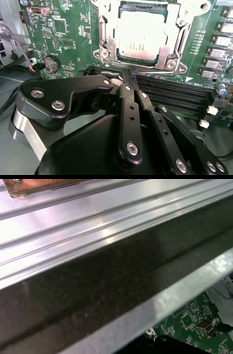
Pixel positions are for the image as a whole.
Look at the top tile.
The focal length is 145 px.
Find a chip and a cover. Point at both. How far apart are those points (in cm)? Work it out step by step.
Chip: pixel (142, 36), depth ≈ 13.4 cm
Cover: pixel (107, 36), depth ≈ 14.5 cm
Offset in the image plane ≈ 3.3 cm
Depth offset = 14.5 − 13.4 = 1.1 cm
Total distance = √(offset in the image plane² + depth offset²) = √(3.3² + 1.1²) = 3.5 cm
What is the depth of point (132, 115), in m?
0.084
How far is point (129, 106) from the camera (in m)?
0.092
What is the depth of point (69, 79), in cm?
9.4
